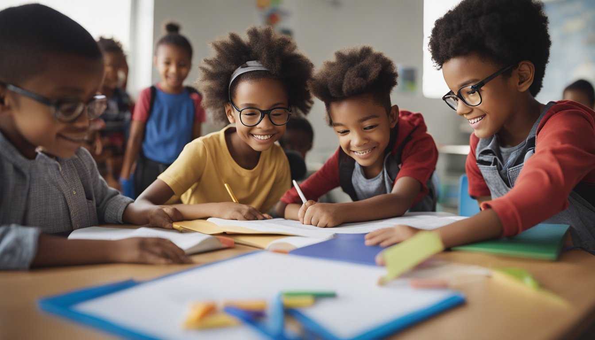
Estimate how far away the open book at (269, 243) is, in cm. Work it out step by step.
Edge pixels: (223, 235), (324, 241)
Actual size ≈ 17.6 cm
Size in pixels = √((324 - 223)² + (241 - 235)²) = 101 px
Focal length ≈ 460 px
Depth = focal length · actual size / size in pixels = 460 · 17.6 / 101 = 80.2 cm
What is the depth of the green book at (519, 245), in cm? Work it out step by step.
Edge pixels: (452, 247), (561, 253)
Actual size ≈ 17.7 cm
Size in pixels = √((561 - 452)² + (253 - 247)²) = 109 px
Depth = focal length · actual size / size in pixels = 460 · 17.7 / 109 = 74.7 cm
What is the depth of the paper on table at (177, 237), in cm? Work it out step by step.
Edge pixels: (73, 231), (229, 247)
Actual size ≈ 28.3 cm
Size in pixels = √((229 - 73)² + (247 - 231)²) = 157 px
Depth = focal length · actual size / size in pixels = 460 · 28.3 / 157 = 82.9 cm
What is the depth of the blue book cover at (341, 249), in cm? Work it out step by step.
Edge pixels: (289, 252), (376, 264)
Actual size ≈ 13.7 cm
Size in pixels = √((376 - 289)² + (264 - 252)²) = 88 px
Depth = focal length · actual size / size in pixels = 460 · 13.7 / 88 = 71.6 cm
